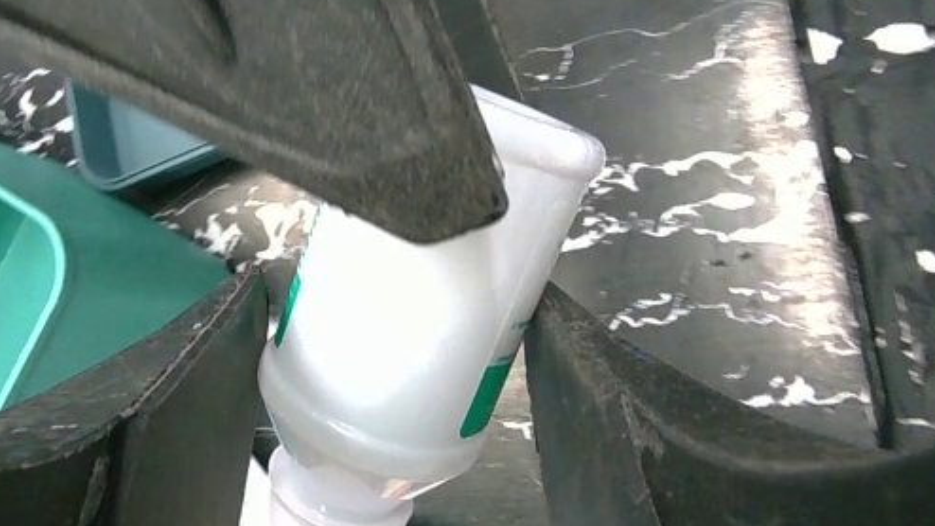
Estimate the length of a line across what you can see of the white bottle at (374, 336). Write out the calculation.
Physical span: about 3.9 cm
Endpoints: (288, 299), (500, 390)
Span in the image = sqrt((500 - 288)^2 + (390 - 299)^2) = 231 px
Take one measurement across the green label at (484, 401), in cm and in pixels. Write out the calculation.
Physical span: about 1.4 cm
Endpoints: (469, 438), (502, 360)
Span in the image = sqrt((502 - 469)^2 + (438 - 360)^2) = 85 px
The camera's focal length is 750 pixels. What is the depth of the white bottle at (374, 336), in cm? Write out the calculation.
Distance = focal length * physical span / span in the image = 750 * 3.9 / 231 = 12.7 cm
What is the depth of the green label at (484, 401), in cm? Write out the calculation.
Distance = focal length * physical span / span in the image = 750 * 1.4 / 85 = 12.4 cm
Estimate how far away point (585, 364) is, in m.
0.100
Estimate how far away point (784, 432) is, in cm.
7.5
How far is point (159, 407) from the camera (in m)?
0.084
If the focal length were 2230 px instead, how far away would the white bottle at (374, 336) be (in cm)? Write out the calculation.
Distance = focal length * physical span / span in the image = 2230 * 3.9 / 231 = 37.6 cm
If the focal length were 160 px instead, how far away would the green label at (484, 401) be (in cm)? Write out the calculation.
Distance = focal length * physical span / span in the image = 160 * 1.4 / 85 = 2.6 cm
